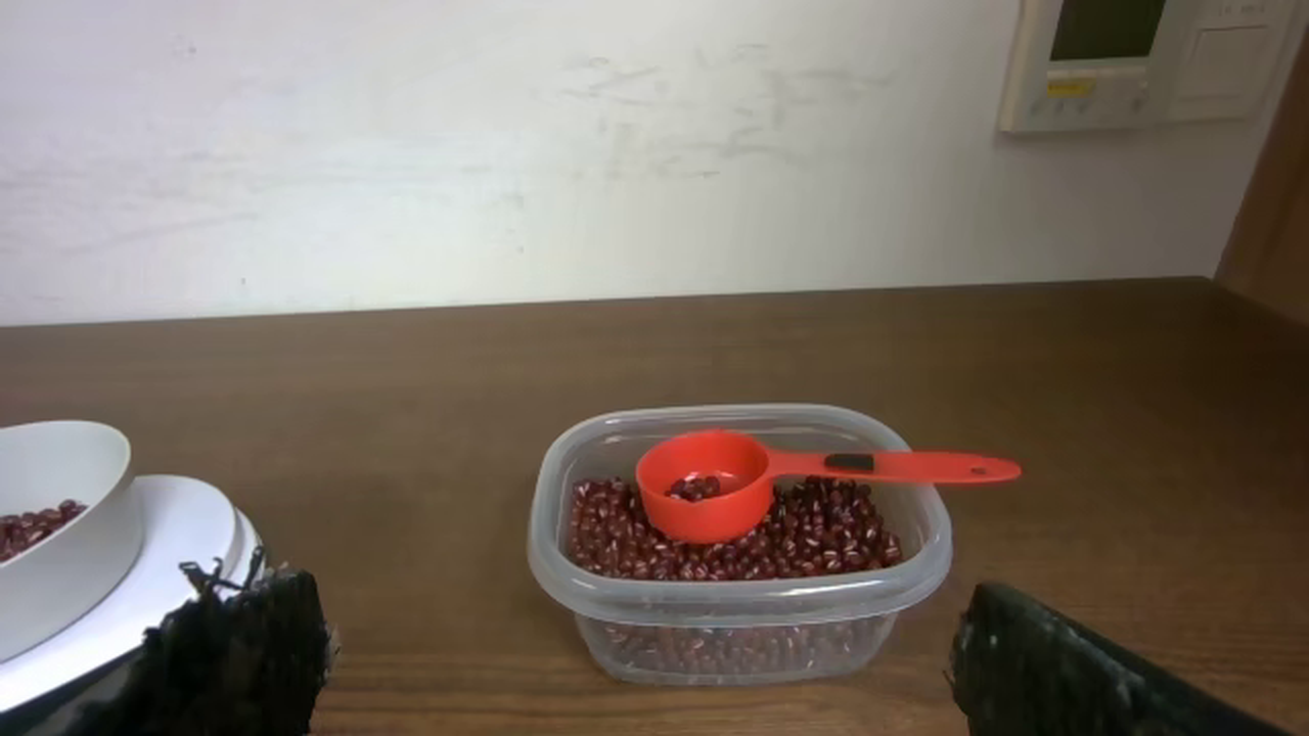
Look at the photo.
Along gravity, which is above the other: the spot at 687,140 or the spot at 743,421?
The spot at 687,140

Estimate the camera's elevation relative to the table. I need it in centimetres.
25 centimeters

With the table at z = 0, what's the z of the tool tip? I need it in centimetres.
17 centimeters

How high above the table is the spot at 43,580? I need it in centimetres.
7 centimeters

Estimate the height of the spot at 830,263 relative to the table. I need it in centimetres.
3 centimeters

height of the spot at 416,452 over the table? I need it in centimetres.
0 centimeters

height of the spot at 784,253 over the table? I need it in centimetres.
4 centimeters

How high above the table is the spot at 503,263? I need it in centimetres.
4 centimeters

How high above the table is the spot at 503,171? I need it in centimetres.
12 centimeters

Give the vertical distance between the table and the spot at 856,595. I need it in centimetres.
7 centimeters

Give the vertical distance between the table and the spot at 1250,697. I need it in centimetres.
0 centimeters

